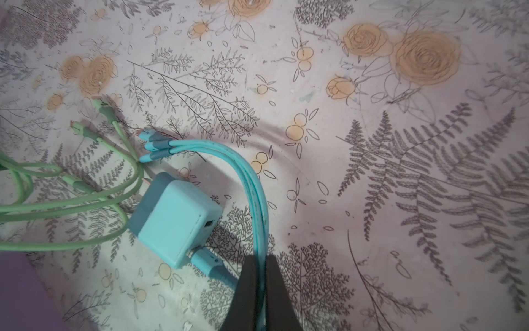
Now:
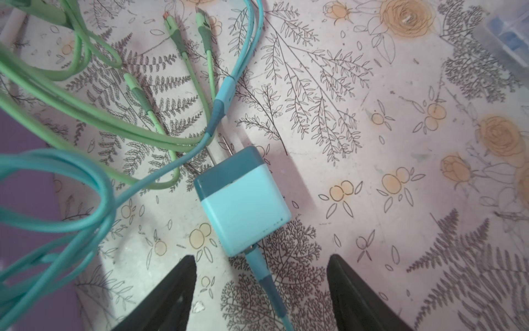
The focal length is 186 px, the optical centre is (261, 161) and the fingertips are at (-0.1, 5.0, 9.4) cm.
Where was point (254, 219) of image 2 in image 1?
[179, 228]
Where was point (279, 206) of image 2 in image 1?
[195, 206]
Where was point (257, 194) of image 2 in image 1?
[174, 207]
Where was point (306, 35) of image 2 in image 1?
[183, 62]
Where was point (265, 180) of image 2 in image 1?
[176, 192]
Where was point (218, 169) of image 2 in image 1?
[140, 205]
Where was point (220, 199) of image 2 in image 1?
[149, 228]
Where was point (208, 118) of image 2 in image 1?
[137, 170]
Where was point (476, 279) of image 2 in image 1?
[398, 166]
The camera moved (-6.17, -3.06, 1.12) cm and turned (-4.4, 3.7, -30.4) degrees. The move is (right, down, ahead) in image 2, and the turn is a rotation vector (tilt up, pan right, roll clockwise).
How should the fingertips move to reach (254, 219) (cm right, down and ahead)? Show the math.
Match in image 1: (179, 228)
Lens distortion: small
Corrected for the turn = (179, 228) rotated by (4.4, -3.7, 30.4) degrees = (146, 161)
Disparity in x = 146 − 254 = -108 px
Pixels from centre = 146 − 261 = -115 px
Depth = (focal length × move right − pixels from centre × move ahead) ÷ disparity = (186 × (-6.17) − (-115) × 1.12) ÷ (-108) = (-1147.62 − (-128.8)) ÷ (-108) = -1018.82 ÷ (-108) = 9.4 cm
Right of the camera = (x − centre x) × depth ÷ focal length = (254 − 261) × 9.4 ÷ 186 = -0.4 cm
Down from the camera = (y − centre y) × depth ÷ focal length = (219 − 161) × 9.4 ÷ 186 = 2.9 cm
Offset = (right, down, depth) − fingertips = (-0.4, 2.9, 9.4) − (-0.1, 5.0, 9.4) = (-0.3, -2.1, 0.0) cm
Between the fingers? no
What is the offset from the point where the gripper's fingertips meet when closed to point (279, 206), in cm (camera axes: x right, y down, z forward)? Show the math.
Match in image 1: (195, 206)
Lens distortion: small
Corrected for the turn = (195, 206) rotated by (4.4, -3.7, 30.4) degrees = (172, 150)
Disparity in x = 172 − 279 = -107 px
Pixels from centre = 172 − 261 = -89 px
Depth = (focal length × move right − pixels from centre × move ahead) ÷ disparity = (186 × (-6.17) − (-89) × 1.12) ÷ (-107) = (-1147.62 − (-99.68)) ÷ (-107) = -1047.94 ÷ (-107) = 9.8 cm
Right of the camera ≈ 1.0 cm
Down from the camera ≈ 2.2 cm
Offset = (right, down, depth) − fingertips = (1.0, 2.2, 9.8) − (-0.1, 5.0, 9.4) = (1.1, -2.8, 0.4) cm
Between the fingers? no
